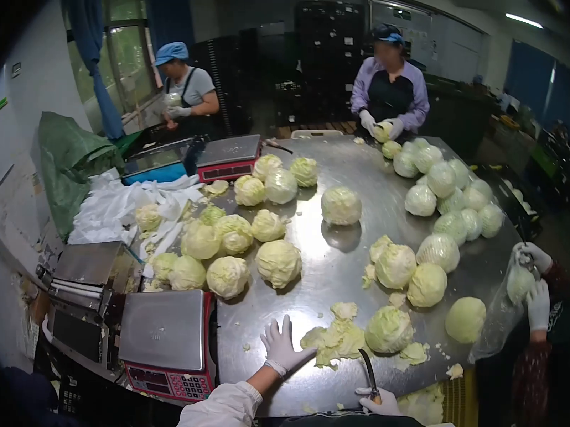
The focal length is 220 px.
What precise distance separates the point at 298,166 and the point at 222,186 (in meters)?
0.392

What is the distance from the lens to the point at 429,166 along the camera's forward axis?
0.782m

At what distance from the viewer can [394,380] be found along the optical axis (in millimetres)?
418

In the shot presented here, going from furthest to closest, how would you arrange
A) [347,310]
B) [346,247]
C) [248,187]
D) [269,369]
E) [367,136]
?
[367,136] > [248,187] > [346,247] > [347,310] > [269,369]

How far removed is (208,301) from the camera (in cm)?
57.2

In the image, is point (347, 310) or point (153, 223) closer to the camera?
point (347, 310)

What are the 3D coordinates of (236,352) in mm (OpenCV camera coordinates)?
(-151, 402, 534)

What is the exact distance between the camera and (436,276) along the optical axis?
0.470 metres

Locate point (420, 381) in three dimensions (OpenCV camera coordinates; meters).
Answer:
(0.379, 0.491, 0.399)

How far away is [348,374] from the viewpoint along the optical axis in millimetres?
454

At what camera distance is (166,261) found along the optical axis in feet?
2.220

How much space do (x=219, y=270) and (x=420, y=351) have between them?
62.1 centimetres

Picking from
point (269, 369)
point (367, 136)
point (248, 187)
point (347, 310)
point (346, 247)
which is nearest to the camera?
point (269, 369)

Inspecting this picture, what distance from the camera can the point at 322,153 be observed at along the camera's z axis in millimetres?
1150

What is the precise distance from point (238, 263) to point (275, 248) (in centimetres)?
11.8

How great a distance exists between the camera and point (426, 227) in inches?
30.93

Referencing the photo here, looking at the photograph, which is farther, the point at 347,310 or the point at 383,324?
the point at 347,310

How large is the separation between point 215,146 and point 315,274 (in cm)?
88.2

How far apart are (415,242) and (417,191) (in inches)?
8.05

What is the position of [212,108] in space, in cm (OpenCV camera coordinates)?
(-54.6, -76.4, 140.6)

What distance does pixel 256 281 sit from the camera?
0.674 m

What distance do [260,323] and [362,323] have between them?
0.291 metres

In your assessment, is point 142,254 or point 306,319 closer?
point 306,319
